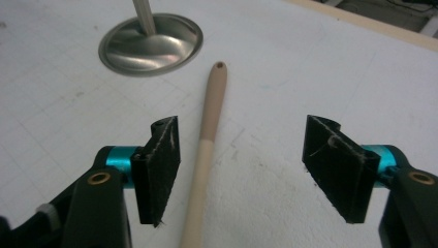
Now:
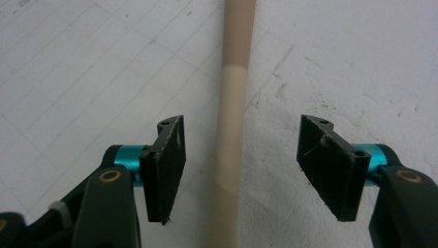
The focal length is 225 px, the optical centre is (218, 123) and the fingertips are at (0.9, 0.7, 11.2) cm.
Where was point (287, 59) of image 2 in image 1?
[240, 136]
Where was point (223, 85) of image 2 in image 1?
[199, 150]
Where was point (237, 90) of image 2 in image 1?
[207, 154]
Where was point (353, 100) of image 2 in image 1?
[278, 162]
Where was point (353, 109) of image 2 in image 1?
[278, 167]
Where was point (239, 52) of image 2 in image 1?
[210, 131]
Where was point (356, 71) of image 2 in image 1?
[281, 145]
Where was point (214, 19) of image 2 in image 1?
[197, 110]
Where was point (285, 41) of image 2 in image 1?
[240, 125]
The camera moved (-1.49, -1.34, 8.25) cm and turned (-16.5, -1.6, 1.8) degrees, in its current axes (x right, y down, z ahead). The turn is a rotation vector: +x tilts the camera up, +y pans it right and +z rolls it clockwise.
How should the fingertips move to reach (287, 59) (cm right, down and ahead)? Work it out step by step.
Same point in image 1: (240, 136)
Lens distortion: small
Corrected for the turn = (240, 136) rotated by (16.5, 1.6, -1.8) degrees = (246, 69)
Disparity in x = 246 − 287 = -41 px
Pixels from centre = 246 − 218 = 28 px
Depth = (focal length × move right − pixels from centre × move ahead) ÷ disparity = (225 × (-1.49) − 28 × 8.25) ÷ (-41) = (-335.25 − 231) ÷ (-41) = -566.25 ÷ (-41) = 13.8 cm
Right of the camera = (x − centre x) × depth ÷ focal length = (287 − 218) × 13.8 ÷ 225 = 4.2 cm
Down from the camera = (y − centre y) × depth ÷ focal length = (59 − 123) × 13.8 ÷ 225 = -3.9 cm
From the fingertips = (right, down, depth) − fingertips = (4.2, -3.9, 13.8) − (0.9, 0.7, 11.2) = (3.3, -4.6, 2.6) cm
Would closing now pinch that exact spot? no
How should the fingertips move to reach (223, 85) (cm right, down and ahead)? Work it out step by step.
Same point in image 1: (199, 150)
Lens distortion: small
Corrected for the turn = (199, 150) rotated by (16.5, 1.6, -1.8) degrees = (205, 85)
Disparity in x = 205 − 223 = -18 px
Pixels from centre = 205 − 218 = -13 px
Depth = (focal length × move right − pixels from centre × move ahead) ÷ disparity = (225 × (-1.49) − (-13) × 8.25) ÷ (-18) = (-335.25 − (-107.25)) ÷ (-18) = -228 ÷ (-18) = 12.7 cm
Right of the camera = (x − centre x) × depth ÷ focal length = (223 − 218) × 12.7 ÷ 225 = 0.3 cm
Down from the camera = (y − centre y) × depth ÷ focal length = (85 − 123) × 12.7 ÷ 225 = -2.1 cm
From the fingertips = (right, down, depth) − fingertips = (0.3, -2.1, 12.7) − (0.9, 0.7, 11.2) = (-0.6, -2.8, 1.5) cm
Would closing now pinch that exact spot? no
